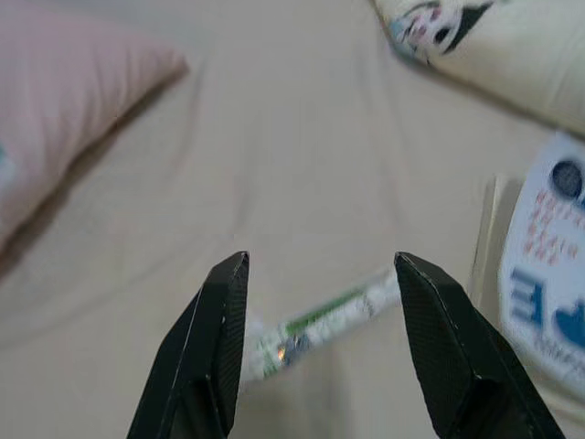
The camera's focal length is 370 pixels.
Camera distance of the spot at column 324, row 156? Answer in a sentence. The distance from the camera to the spot at column 324, row 156 comes out to 0.417m.
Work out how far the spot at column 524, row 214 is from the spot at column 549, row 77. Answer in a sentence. The 3D distance between the spot at column 524, row 214 and the spot at column 549, row 77 comes to 0.207m.
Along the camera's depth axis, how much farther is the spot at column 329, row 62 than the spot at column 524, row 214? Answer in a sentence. The difference in camera distance, the spot at column 329, row 62 minus the spot at column 524, row 214, is 0.233m.
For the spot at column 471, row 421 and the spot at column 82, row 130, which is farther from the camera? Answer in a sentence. As for the spot at column 471, row 421 and the spot at column 82, row 130, the farther away is the spot at column 82, row 130.
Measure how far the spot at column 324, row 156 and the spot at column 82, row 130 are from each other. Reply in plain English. Straight-line distance, the spot at column 324, row 156 to the spot at column 82, row 130: 0.253m.
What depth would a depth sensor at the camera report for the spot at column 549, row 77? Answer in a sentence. From the viewpoint of this photo, the spot at column 549, row 77 is 0.405m away.
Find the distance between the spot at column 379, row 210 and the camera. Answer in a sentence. The spot at column 379, row 210 appears at a camera distance of 0.368m.
